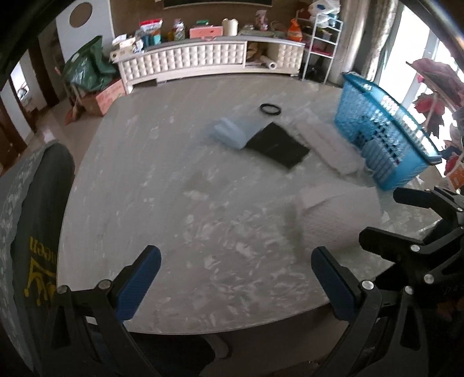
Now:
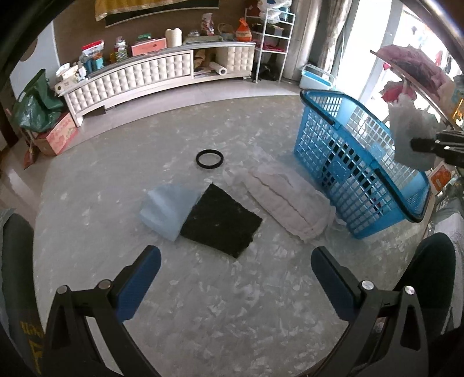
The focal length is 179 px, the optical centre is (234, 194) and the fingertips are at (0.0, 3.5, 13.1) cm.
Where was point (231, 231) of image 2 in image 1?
[286, 151]
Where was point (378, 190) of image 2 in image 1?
[399, 144]
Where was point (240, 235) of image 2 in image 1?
[293, 155]
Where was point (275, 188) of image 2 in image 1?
[320, 132]
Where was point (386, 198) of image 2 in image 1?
[405, 148]
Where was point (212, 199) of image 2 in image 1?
[272, 130]
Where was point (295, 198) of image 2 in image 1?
[334, 142]
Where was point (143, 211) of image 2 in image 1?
[217, 126]
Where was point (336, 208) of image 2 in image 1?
[366, 160]
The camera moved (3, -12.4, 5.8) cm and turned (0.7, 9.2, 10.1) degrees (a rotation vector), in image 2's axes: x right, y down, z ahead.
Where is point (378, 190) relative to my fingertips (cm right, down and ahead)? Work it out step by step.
Match in image 1: (399, 144)
Lens distortion: too large to triangulate
Depth ≈ 16.3 cm
Right of the camera ≈ 17.4 cm
Down from the camera ≈ -0.5 cm
From the fingertips = (right, down, depth) - fingertips = (17.4, -0.5, 16.3) - (0.0, 3.5, 13.1) = (17.4, -4.0, 3.2) cm
If I closed now, would that point be between the fingertips? no
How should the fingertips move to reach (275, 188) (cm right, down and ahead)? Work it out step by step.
Match in image 1: (320, 132)
Lens distortion: too large to triangulate
Depth ≈ 25.5 cm
Right of the camera ≈ 6.0 cm
Down from the camera ≈ -0.8 cm
From the fingertips = (right, down, depth) - fingertips = (6.0, -0.8, 25.5) - (0.0, 3.5, 13.1) = (6.0, -4.3, 12.4) cm
If I closed now, would that point be between the fingertips? no
